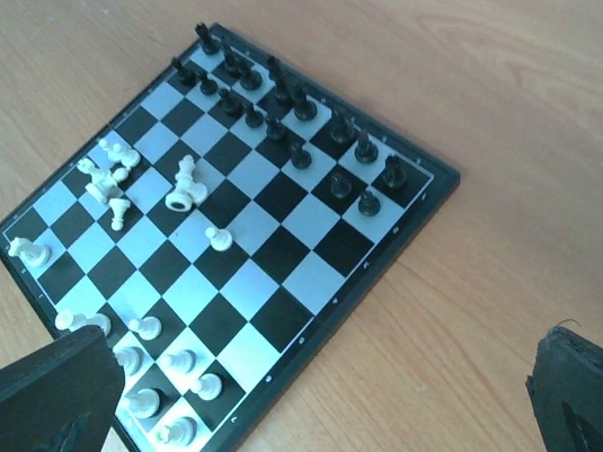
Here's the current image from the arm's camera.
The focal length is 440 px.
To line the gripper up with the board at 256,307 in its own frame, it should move 0.046 m to the left and 0.128 m down.
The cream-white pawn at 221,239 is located 0.235 m from the end effector's fingertips.
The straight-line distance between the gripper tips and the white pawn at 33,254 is 0.333 m.
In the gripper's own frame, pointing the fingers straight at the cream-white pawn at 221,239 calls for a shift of 0.075 m to the left and 0.096 m down.
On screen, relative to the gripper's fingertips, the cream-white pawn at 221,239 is higher.
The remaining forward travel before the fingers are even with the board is 0.166 m.
